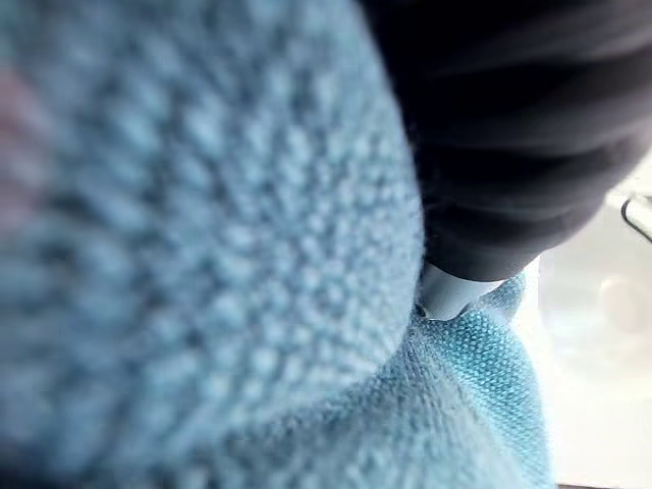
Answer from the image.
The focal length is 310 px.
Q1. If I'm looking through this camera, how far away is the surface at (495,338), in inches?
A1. 3.6 in

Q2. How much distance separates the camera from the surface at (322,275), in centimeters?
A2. 5.6 cm

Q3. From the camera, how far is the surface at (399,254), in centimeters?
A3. 6.7 cm

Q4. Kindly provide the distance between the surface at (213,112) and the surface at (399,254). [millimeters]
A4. 44 mm

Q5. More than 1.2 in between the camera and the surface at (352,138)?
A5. yes

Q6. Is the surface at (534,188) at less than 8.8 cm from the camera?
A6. yes

